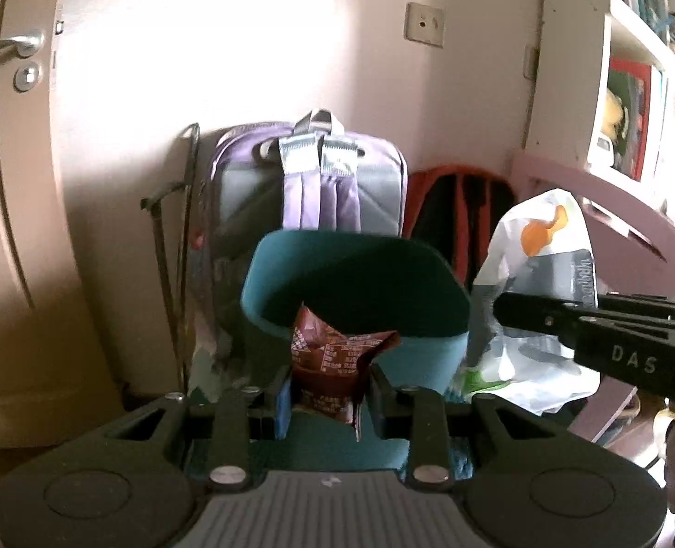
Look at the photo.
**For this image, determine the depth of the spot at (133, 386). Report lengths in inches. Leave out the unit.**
32.2

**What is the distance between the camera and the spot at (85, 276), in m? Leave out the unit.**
0.640

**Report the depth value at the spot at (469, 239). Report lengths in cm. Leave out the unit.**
68.0

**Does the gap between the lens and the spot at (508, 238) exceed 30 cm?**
nope

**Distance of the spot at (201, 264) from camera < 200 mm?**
nope

